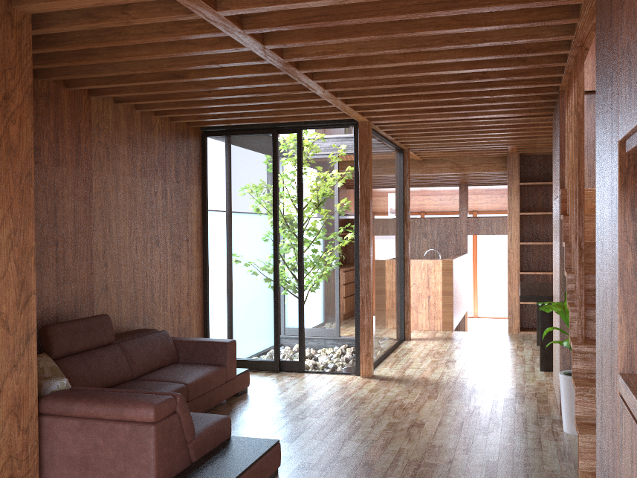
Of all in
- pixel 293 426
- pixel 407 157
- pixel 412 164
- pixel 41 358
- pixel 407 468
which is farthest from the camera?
pixel 412 164

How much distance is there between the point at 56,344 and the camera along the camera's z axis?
4053mm

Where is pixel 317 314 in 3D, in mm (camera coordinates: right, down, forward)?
(-8, 948, 8243)

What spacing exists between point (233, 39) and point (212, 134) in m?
2.86

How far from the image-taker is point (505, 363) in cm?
645

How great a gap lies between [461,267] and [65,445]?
7.43 meters

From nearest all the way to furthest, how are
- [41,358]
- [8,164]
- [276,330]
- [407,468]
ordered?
[8,164], [407,468], [41,358], [276,330]

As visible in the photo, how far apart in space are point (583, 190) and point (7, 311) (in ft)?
9.42

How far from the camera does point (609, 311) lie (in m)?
1.98

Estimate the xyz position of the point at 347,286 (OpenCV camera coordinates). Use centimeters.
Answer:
(43, 71, 982)

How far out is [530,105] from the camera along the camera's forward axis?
5.22 m

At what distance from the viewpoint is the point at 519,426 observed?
4.36 metres

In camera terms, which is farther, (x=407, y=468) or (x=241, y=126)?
(x=241, y=126)

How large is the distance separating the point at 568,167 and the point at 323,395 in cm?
256

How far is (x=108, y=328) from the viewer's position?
14.9 feet

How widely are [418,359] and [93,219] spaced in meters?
3.54

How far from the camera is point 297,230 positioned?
242 inches

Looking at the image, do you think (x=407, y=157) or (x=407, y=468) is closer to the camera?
(x=407, y=468)

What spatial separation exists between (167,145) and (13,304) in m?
3.08

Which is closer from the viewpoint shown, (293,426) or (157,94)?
(293,426)

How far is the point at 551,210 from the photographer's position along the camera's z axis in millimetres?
8530

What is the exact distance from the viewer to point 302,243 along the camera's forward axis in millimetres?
6135

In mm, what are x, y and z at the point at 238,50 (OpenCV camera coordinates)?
(-432, -1015, 3586)
